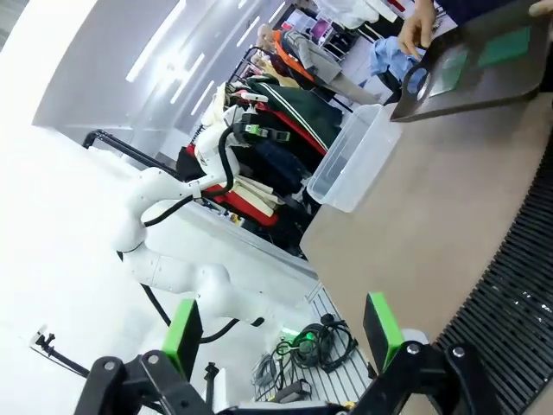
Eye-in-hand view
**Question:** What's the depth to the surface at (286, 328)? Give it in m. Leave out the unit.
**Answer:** 0.976

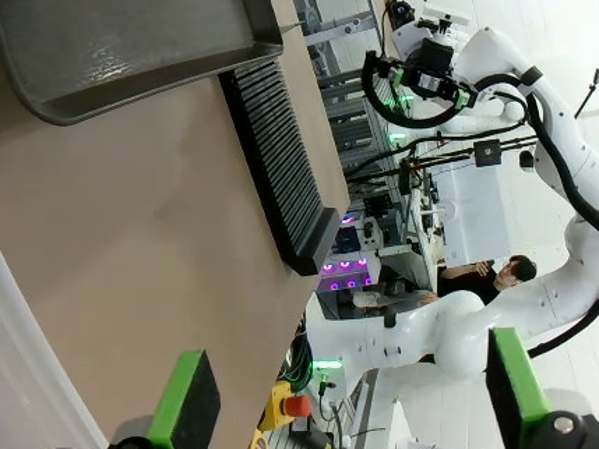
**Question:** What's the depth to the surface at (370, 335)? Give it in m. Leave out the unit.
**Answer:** 1.014

